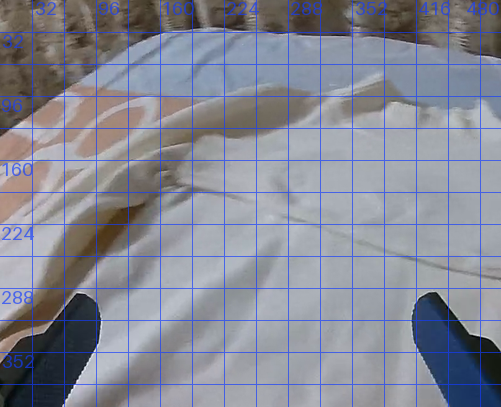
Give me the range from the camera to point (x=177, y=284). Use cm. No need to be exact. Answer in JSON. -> {"estimate_cm": 25}
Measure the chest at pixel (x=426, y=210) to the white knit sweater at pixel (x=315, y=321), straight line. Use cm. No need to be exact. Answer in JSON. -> {"estimate_cm": 12}
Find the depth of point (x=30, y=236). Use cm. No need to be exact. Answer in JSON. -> {"estimate_cm": 32}
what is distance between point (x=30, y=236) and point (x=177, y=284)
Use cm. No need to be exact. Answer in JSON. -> {"estimate_cm": 17}
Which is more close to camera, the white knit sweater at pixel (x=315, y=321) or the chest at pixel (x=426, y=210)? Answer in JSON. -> {"estimate": "white knit sweater"}
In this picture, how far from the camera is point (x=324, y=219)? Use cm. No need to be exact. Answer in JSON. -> {"estimate_cm": 27}
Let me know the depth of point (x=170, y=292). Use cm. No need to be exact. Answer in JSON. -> {"estimate_cm": 25}
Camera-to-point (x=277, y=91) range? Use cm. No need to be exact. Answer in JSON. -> {"estimate_cm": 37}
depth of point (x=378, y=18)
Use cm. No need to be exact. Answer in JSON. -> {"estimate_cm": 68}
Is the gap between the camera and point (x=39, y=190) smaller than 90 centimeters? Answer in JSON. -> {"estimate": true}
